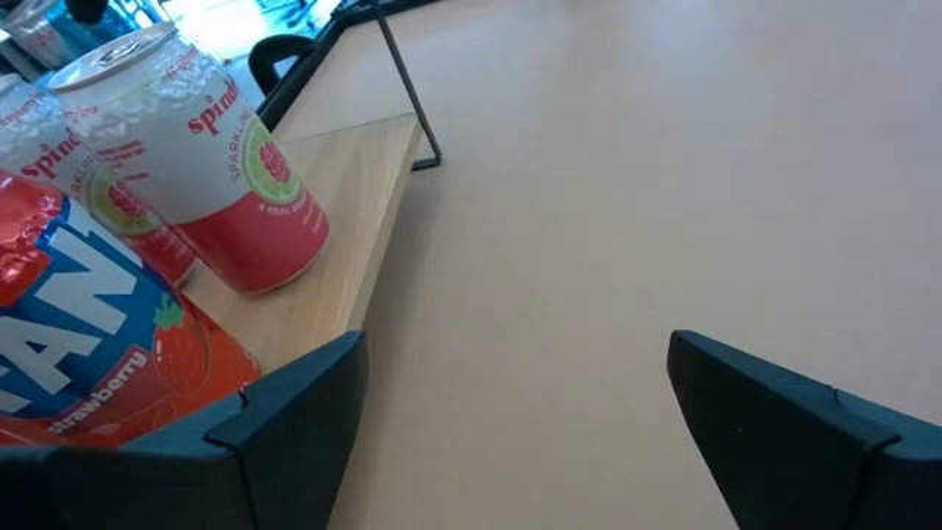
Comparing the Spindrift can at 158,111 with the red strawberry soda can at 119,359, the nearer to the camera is the red strawberry soda can.
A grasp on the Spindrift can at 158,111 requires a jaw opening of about six centimetres.
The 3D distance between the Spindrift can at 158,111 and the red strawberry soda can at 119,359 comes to ten centimetres.
